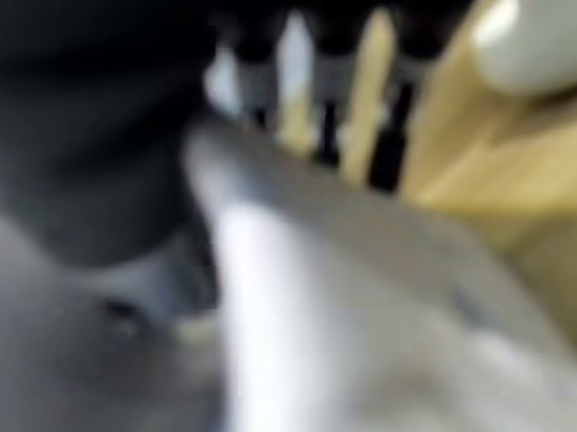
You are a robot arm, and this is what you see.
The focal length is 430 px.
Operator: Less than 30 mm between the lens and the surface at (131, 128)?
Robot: No
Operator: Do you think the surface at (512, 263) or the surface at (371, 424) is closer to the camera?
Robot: surface at (371, 424)
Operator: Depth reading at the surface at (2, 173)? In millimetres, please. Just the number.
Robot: 74
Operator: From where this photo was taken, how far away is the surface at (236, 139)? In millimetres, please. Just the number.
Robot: 80
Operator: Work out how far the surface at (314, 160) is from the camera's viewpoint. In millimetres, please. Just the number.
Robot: 105
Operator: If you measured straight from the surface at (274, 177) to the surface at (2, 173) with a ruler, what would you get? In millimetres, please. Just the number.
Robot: 46
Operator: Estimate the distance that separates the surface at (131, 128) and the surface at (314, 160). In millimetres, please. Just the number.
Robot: 47
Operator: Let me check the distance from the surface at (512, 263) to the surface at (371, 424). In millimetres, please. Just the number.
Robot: 76
